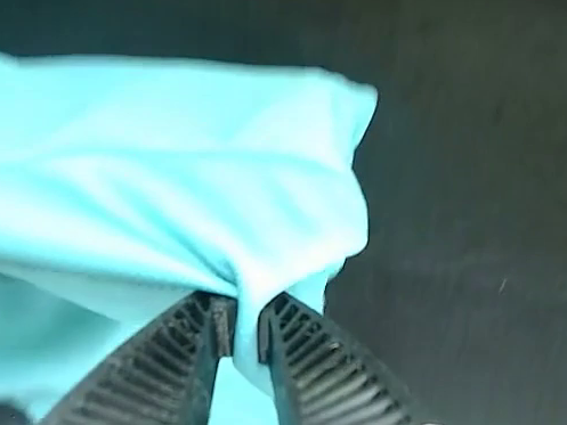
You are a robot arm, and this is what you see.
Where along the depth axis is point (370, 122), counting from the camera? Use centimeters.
The depth is 26.4cm.
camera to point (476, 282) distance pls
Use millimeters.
About 277mm from the camera.
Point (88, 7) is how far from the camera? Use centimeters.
Depth: 24.9cm.
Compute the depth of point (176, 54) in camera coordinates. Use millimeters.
It's about 254mm away.
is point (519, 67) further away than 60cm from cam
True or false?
False
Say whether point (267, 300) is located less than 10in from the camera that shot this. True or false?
True
